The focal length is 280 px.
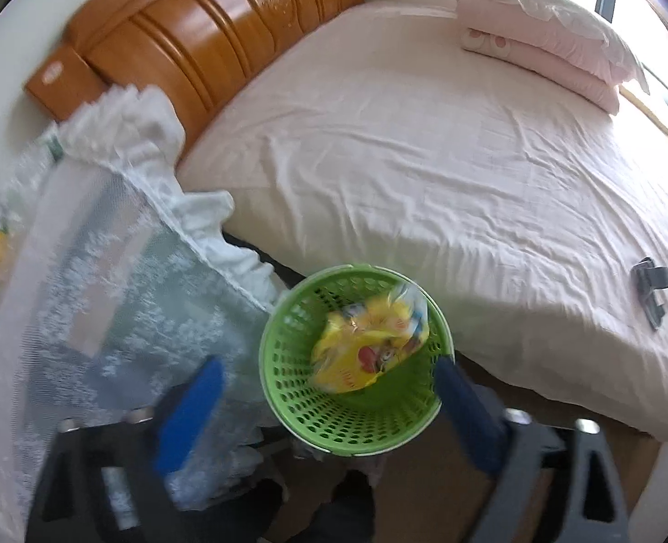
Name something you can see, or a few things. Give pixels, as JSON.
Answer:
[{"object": "yellow cartoon-print wrapper", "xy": [372, 342]}, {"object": "green mesh basket", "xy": [292, 393]}, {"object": "grey clip", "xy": [651, 287]}]

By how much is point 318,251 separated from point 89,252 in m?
0.365

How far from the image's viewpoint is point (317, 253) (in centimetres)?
49.1

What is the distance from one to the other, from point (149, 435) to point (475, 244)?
468 mm

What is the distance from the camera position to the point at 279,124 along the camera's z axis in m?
0.606

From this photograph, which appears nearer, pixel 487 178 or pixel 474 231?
pixel 474 231

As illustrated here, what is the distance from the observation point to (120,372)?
0.741 feet

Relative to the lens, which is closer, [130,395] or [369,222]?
[130,395]

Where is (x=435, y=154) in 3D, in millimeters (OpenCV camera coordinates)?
(204, -235, 507)

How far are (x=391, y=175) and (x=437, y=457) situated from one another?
0.827 metres

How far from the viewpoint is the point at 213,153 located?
61.2 cm

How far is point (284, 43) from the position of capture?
2.499 feet

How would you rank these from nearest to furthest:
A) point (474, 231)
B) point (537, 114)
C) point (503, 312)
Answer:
point (503, 312)
point (474, 231)
point (537, 114)

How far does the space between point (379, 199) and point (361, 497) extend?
695 mm

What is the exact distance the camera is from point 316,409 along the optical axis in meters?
0.451

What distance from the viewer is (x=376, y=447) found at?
31.7 cm

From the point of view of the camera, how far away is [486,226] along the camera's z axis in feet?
1.413

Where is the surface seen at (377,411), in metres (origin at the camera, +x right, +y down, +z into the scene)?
(0.091, 0.288, 0.527)
